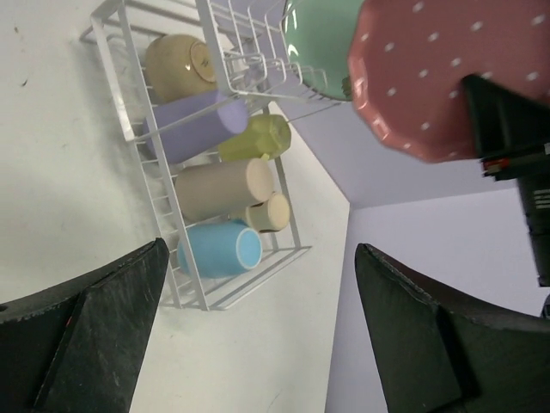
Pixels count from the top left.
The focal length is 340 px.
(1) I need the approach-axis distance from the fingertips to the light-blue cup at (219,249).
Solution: About 16.1cm
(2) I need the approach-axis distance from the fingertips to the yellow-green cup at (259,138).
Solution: About 34.6cm
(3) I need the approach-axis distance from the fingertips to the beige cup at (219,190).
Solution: About 22.7cm
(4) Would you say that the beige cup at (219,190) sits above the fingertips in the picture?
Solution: Yes
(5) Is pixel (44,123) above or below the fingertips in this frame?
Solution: Above
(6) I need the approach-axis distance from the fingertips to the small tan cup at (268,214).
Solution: About 25.6cm
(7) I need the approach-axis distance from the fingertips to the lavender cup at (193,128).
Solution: About 26.4cm
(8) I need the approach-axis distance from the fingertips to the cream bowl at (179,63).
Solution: About 36.9cm
